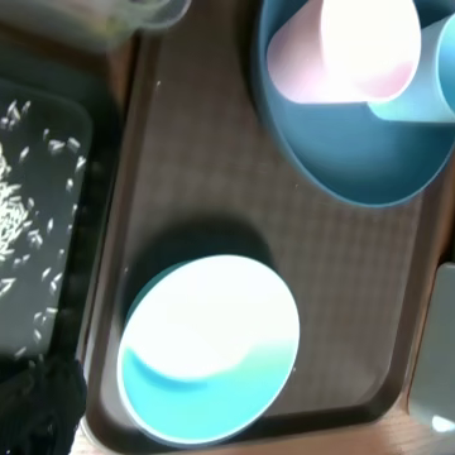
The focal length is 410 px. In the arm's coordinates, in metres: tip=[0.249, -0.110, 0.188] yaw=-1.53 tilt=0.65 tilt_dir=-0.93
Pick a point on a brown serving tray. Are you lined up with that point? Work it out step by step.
Brown serving tray: pixel (212, 196)
Where the gripper would land if it went straight down: (108, 254)
Gap right in the picture ≈ 0.071 m
Gap up in the picture ≈ 0.035 m
Picture right, in the arm's axes = (cos(yaw), sin(yaw)) = (cos(-1.53), sin(-1.53)) = (0.041, -0.999)
Picture up, in the arm's axes = (-sin(yaw), cos(yaw)) = (0.999, 0.041)
Move = gap right × picture right + gap up × picture up = 0.071 × (0.041, -0.999) + 0.035 × (0.999, 0.041) = (0.038, -0.069) m
Target = tip + move = (0.249, -0.110) + (0.038, -0.069) = (0.287, -0.179) m
Length of the move = √(0.038² + (-0.069)²) = 0.079 m
Lined up (within 0.02 m)? 0.079 ≥ 0.02, so no
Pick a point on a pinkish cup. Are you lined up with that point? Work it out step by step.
Pinkish cup: pixel (331, 39)
Where the gripper would land if it went straight down: (108, 254)
Gap right in the picture ≈ 0.104 m
Gap up in the picture ≈ 0.124 m
Picture right, in the arm's axes = (cos(yaw), sin(yaw)) = (cos(-1.53), sin(-1.53)) = (0.041, -0.999)
Picture up, in the arm's axes = (-sin(yaw), cos(yaw)) = (0.999, 0.041)
Move = gap right × picture right + gap up × picture up = 0.104 × (0.041, -0.999) + 0.124 × (0.999, 0.041) = (0.128, -0.099) m
Target = tip + move = (0.249, -0.110) + (0.128, -0.099) = (0.377, -0.209) m
Length of the move = √(0.128² + (-0.099)²) = 0.162 m
Lined up (within 0.02 m)? 0.162 ≥ 0.02, so no
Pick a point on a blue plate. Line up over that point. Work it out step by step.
Blue plate: pixel (373, 158)
Where the gripper would land if it went straight down: (108, 254)
Gap right in the picture ≈ 0.214 m
Gap up in the picture ≈ 0.067 m
Picture right, in the arm's axes = (cos(yaw), sin(yaw)) = (cos(-1.53), sin(-1.53)) = (0.041, -0.999)
Picture up, in the arm's axes = (-sin(yaw), cos(yaw)) = (0.999, 0.041)
Move = gap right × picture right + gap up × picture up = 0.214 × (0.041, -0.999) + 0.067 × (0.999, 0.041) = (0.076, -0.211) m
Target = tip + move = (0.249, -0.110) + (0.076, -0.211) = (0.325, -0.321) m
Length of the move = √(0.076² + (-0.211)²) = 0.224 m
Lined up before moving (within 0.02 m)? 0.224 ≥ 0.02, so no
